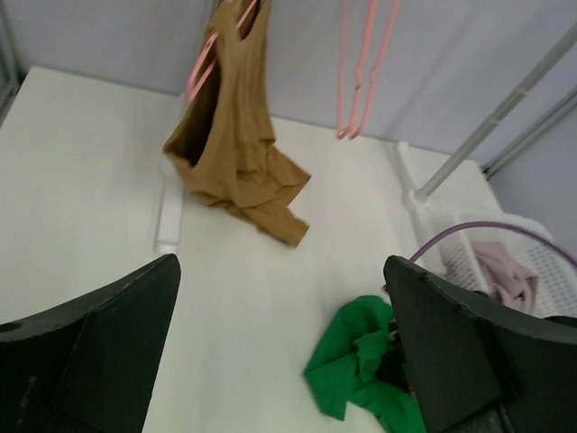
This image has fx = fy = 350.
Q: Compute the depth of point (495, 363) in camera coordinates. Give it in cm.
A: 7.4 cm
Q: What distance is point (234, 393) from the camera at? Give it in cm.
A: 45.5 cm
Q: depth of point (279, 182) relative to point (126, 348), how much more
Give it in cm.
A: 57.4 cm
Q: Next, the distance between point (126, 348) and point (234, 393). Give it in cm.
A: 40.1 cm
Q: Estimate how far from the lens point (402, 275) is. Give it in cm.
A: 13.4 cm
